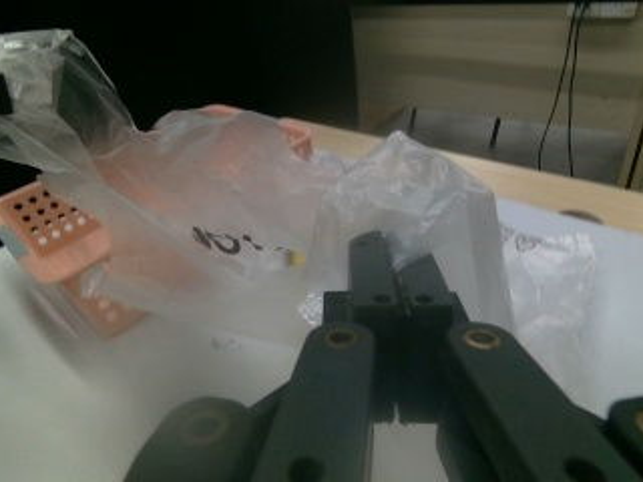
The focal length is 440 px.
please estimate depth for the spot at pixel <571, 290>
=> Maybe 12.6 in.
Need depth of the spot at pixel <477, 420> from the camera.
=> 2.2 in from the camera.
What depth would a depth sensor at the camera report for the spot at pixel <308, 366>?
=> About 2.5 in.
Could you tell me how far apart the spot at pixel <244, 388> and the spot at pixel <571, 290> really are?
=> That's roughly 10.1 in.
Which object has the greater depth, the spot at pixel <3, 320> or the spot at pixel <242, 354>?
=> The spot at pixel <3, 320>.
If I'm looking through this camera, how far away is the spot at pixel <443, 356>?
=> 2.7 in from the camera.
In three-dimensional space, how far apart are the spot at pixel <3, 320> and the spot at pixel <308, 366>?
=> Roughly 20.0 in.
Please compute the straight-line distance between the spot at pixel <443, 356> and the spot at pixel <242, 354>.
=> The distance is about 12.1 in.
